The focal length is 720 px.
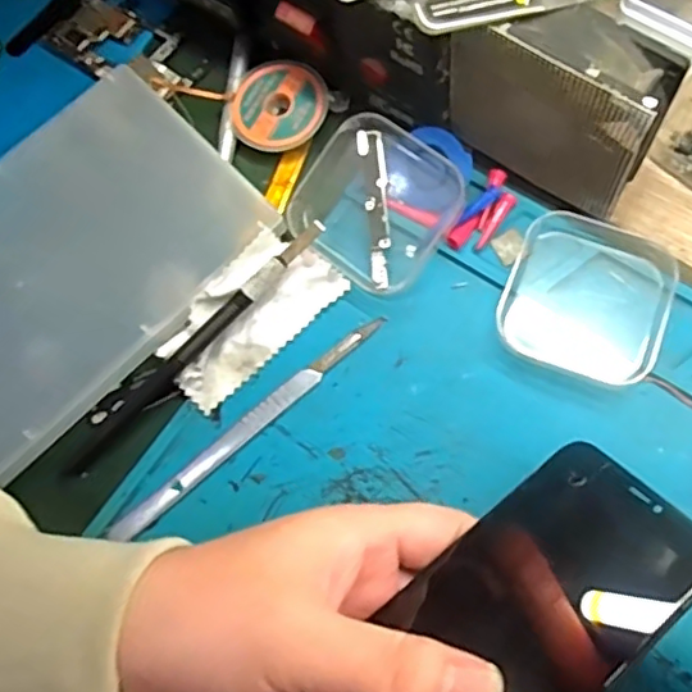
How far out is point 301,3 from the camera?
0.279 m

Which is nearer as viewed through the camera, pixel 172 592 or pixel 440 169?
pixel 172 592

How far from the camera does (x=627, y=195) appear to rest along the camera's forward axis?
1.002 ft

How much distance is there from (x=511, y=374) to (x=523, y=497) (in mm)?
58

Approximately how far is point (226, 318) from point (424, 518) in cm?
11.6

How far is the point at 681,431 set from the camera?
269 millimetres

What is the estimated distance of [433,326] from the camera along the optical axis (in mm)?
298

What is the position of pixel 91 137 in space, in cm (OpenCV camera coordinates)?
(-10.7, -9.0, 32.1)

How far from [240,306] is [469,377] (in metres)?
0.098

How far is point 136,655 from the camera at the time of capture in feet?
0.680

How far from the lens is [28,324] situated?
316 mm

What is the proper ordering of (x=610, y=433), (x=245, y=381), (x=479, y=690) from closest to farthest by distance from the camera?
(x=479, y=690) < (x=610, y=433) < (x=245, y=381)

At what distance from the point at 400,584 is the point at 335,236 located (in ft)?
0.473

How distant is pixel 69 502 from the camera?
1.001 feet

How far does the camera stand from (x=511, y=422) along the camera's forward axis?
0.283m

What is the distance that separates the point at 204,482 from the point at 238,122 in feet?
0.516

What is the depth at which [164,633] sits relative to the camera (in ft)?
0.684

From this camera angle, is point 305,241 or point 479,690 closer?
point 479,690

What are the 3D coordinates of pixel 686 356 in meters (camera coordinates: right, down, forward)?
(0.135, 0.005, 0.274)

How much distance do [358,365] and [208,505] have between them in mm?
77

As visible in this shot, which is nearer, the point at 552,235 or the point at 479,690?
the point at 479,690

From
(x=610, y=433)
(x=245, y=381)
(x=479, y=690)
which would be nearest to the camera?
(x=479, y=690)

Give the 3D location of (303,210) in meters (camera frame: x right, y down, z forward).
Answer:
(-0.018, -0.059, 0.314)
